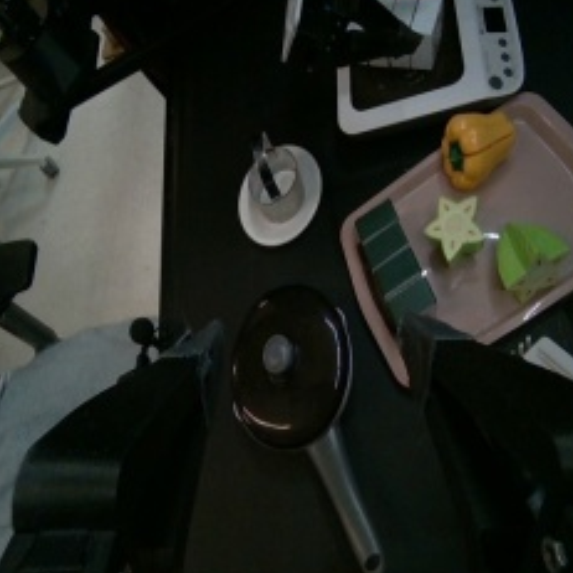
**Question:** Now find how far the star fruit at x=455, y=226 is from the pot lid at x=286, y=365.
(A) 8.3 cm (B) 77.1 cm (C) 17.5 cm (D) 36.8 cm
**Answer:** C

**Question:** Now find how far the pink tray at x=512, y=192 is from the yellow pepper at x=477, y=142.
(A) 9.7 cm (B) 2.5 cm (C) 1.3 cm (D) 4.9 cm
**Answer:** D

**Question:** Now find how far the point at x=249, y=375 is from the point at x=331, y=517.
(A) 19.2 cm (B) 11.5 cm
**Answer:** B

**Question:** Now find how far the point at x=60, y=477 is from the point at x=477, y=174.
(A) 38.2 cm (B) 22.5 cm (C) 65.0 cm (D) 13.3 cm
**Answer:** A

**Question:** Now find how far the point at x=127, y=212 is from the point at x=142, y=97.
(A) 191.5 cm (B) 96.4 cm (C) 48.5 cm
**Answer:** C

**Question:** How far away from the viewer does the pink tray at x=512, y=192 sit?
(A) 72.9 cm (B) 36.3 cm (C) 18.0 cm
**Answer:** B

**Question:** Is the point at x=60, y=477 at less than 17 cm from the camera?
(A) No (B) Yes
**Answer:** B

